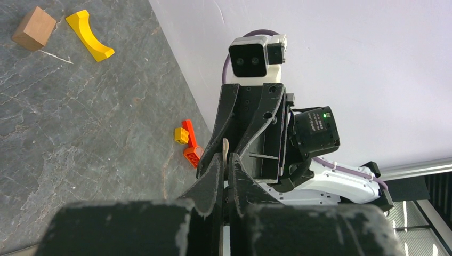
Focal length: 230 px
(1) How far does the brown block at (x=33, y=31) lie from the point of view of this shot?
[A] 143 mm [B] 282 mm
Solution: [B] 282 mm
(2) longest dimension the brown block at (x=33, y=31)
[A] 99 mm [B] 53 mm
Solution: [B] 53 mm
